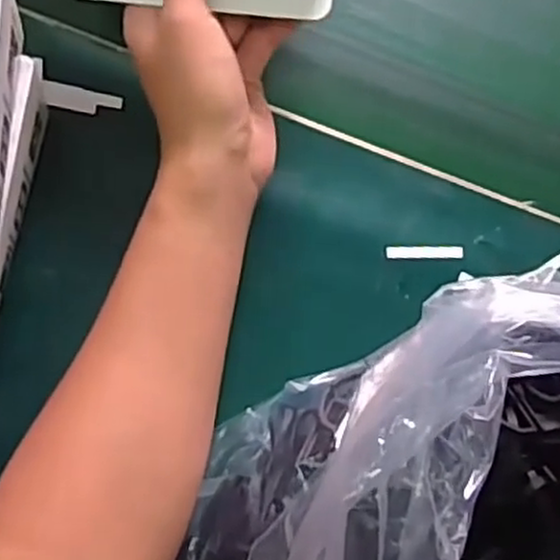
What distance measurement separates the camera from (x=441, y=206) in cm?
43.9

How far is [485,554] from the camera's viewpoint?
1.142ft

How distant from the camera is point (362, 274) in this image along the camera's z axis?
0.428 metres

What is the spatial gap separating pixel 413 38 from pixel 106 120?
19.1cm

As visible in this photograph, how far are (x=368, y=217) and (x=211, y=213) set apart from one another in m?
0.107

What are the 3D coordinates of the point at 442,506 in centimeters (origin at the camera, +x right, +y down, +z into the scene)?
(7.0, 9.7, 30.6)

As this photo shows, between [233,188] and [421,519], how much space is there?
17.7 cm

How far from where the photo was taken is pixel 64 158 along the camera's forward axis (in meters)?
0.423

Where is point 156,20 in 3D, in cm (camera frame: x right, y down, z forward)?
(-5.5, -11.8, 36.7)

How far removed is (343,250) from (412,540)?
17.5 centimetres

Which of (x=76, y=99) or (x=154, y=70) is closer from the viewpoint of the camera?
(x=154, y=70)

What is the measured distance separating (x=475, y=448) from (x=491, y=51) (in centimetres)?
26.7

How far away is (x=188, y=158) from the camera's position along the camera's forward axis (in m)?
0.358

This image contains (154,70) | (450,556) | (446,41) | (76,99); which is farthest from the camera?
(446,41)

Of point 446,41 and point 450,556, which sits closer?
point 450,556

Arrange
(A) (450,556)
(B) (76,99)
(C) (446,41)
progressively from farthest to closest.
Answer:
(C) (446,41) → (B) (76,99) → (A) (450,556)

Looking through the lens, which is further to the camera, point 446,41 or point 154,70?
point 446,41

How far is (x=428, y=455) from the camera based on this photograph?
31.6cm

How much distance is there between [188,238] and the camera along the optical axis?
1.175ft

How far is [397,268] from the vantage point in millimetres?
430

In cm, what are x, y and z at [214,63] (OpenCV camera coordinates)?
(-2.8, -9.7, 35.7)

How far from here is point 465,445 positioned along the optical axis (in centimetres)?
31.1
